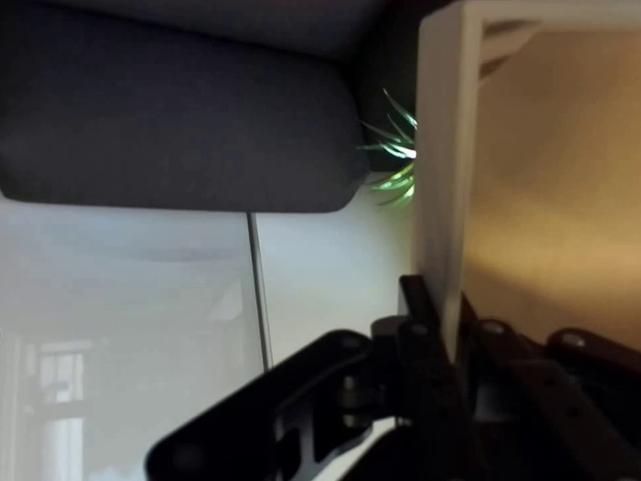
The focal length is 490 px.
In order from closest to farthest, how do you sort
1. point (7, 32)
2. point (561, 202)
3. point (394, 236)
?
point (561, 202), point (7, 32), point (394, 236)

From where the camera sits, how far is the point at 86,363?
3.417ft

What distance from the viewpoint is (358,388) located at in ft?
0.389

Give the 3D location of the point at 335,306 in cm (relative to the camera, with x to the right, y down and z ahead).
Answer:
(4.1, 17.7, 131.7)

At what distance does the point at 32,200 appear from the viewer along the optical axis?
107.7 centimetres

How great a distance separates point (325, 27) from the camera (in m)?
1.246

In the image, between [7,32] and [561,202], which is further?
[7,32]

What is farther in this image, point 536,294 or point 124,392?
point 124,392

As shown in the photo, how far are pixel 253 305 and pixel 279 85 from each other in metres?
0.554

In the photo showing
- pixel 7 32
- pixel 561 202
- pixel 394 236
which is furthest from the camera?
pixel 394 236

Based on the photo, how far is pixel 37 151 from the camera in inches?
39.86

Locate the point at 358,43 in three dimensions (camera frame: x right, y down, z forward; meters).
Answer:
(0.102, -0.529, 1.317)

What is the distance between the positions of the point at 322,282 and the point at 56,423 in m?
0.670

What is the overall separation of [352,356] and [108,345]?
1.074 metres

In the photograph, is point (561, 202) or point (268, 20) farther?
point (268, 20)

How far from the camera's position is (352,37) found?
1293 mm

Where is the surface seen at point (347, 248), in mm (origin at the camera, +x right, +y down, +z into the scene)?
(77, 22, 1375)

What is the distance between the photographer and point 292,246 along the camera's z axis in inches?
51.64

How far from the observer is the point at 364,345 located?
118 mm

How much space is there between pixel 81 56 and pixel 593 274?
1108 millimetres

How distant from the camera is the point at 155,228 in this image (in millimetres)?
1167

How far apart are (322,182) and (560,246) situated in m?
1.083

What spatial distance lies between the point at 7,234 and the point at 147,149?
1.083ft
